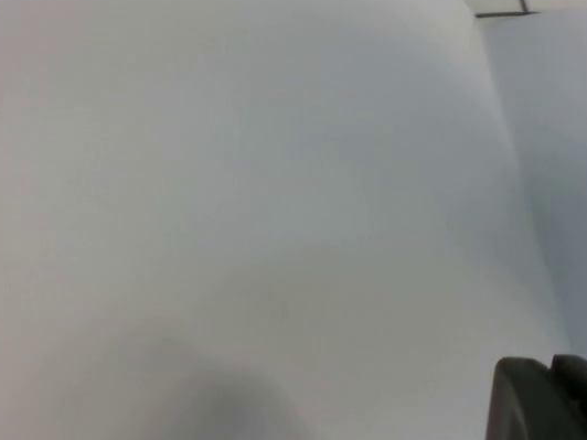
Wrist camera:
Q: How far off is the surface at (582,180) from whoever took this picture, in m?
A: The depth is 0.310 m.
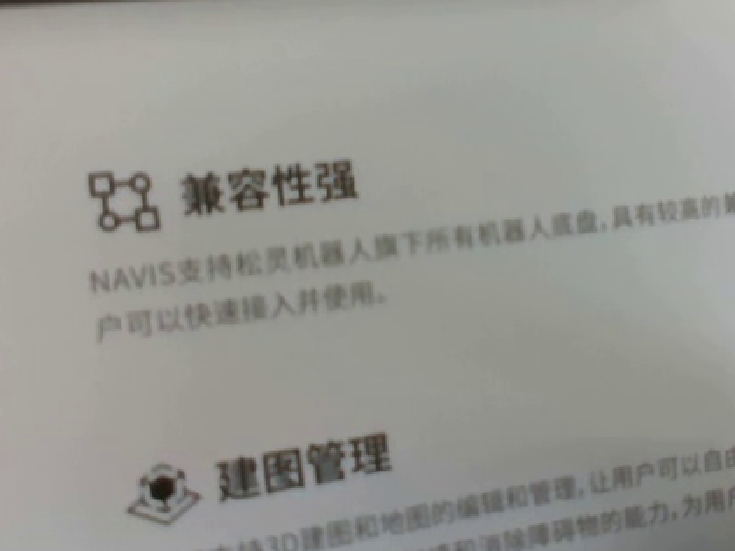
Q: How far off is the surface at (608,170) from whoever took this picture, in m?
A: The depth is 0.115 m.
